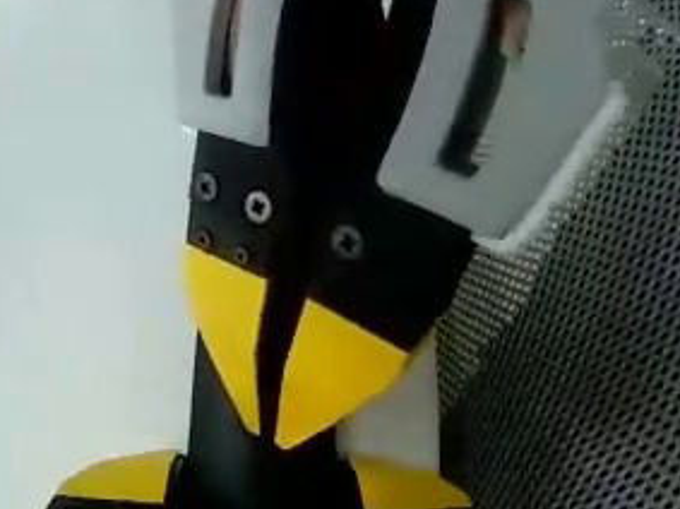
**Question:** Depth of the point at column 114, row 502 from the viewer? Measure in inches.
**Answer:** 3.3 inches

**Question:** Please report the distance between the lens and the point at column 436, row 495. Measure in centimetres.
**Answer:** 10.2 centimetres

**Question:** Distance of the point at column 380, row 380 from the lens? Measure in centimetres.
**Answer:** 11.3 centimetres

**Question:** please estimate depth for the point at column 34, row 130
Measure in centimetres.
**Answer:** 23.3 centimetres

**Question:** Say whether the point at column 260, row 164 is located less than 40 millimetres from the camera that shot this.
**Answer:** no

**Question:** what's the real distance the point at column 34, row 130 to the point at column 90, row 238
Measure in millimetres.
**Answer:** 90 millimetres

